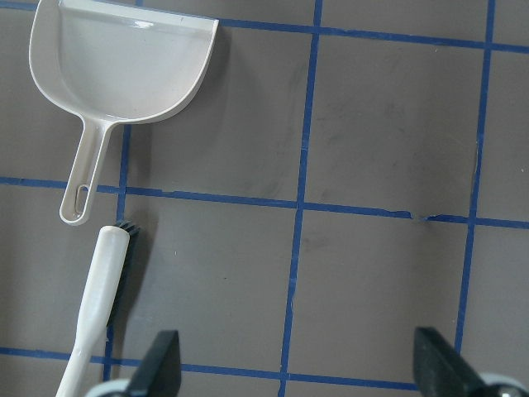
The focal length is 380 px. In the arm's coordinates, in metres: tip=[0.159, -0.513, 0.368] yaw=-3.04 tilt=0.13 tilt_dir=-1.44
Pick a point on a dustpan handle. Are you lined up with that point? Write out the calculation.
Dustpan handle: at (81, 186)
Where the gripper would land: (277, 249)
Offset right in the image ≈ -0.236 m
Offset up in the image ≈ 0.086 m
Image right, in the arm's axes = (cos(yaw), sin(yaw)) = (cos(-3.04), sin(-3.04)) = (-0.995, -0.101)
Image up, in the arm's axes = (-sin(yaw), cos(yaw)) = (0.101, -0.995)
Move = offset right · image right + offset up · image up = -0.236 · (-0.995, -0.101) + 0.086 · (0.101, -0.995) = (0.244, -0.062) m
Target = tip + move = (0.159, -0.513) + (0.244, -0.062) = (0.403, -0.575) m
Length of the move = √(0.244² + (-0.062)²) = 0.252 m
Lined up (within 0.02 m)? 0.252 ≥ 0.02, so no
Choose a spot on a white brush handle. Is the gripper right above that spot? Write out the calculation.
White brush handle: at (112, 240)
Where the gripper would land: (277, 249)
Offset right in the image ≈ -0.202 m
Offset up in the image ≈ 0.021 m
Image right, in the arm's axes = (cos(yaw), sin(yaw)) = (cos(-3.04), sin(-3.04)) = (-0.995, -0.101)
Image up, in the arm's axes = (-sin(yaw), cos(yaw)) = (0.101, -0.995)
Move = offset right · image right + offset up · image up = -0.202 · (-0.995, -0.101) + 0.021 · (0.101, -0.995) = (0.203, 0.000) m
Target = tip + move = (0.159, -0.513) + (0.203, 0.000) = (0.362, -0.513) m
Length of the move = √(0.203² + 0.000²) = 0.203 m
Lined up (within 0.02 m)? 0.203 ≥ 0.02, so no
